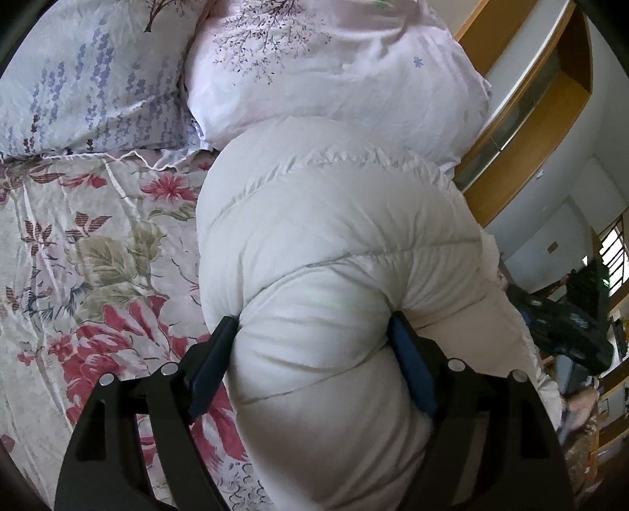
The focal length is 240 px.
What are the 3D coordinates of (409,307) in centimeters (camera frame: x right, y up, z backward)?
(4.9, -2.6, -11.1)

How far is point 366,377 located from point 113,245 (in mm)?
176

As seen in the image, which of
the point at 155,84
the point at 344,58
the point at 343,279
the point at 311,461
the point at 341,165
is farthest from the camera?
the point at 344,58

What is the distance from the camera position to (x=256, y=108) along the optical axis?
197 millimetres

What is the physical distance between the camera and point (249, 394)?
84 mm

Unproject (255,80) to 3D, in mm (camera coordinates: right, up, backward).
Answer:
(-53, 163, -179)

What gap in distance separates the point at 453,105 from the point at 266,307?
1.213ft

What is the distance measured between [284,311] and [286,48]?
0.23 meters

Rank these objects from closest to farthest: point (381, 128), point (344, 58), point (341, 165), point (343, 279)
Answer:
1. point (343, 279)
2. point (341, 165)
3. point (344, 58)
4. point (381, 128)

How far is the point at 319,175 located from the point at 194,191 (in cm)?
14.0

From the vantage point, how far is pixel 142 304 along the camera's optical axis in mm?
120

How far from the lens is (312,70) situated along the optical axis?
18.7 centimetres

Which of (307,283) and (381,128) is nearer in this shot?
(307,283)

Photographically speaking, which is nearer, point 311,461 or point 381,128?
point 311,461

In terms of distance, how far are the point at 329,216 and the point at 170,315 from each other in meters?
0.11

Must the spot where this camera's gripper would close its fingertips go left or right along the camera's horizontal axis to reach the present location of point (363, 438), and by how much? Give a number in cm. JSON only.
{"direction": "right", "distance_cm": 1.9}

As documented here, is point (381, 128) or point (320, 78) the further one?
point (381, 128)

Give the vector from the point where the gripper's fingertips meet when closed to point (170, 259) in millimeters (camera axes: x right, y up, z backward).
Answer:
(-98, 31, -16)

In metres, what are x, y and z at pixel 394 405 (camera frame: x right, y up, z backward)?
(0.031, -0.057, -0.074)

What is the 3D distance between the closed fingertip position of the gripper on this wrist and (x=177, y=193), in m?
0.16

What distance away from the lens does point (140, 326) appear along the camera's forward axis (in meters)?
0.11

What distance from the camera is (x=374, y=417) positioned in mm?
71

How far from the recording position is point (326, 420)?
0.233ft

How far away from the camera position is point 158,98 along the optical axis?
0.526 ft

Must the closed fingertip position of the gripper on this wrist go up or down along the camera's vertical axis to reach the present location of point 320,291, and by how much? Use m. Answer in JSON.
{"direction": "up", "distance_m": 0.020}

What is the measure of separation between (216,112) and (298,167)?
0.480 feet

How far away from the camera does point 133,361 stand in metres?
0.10
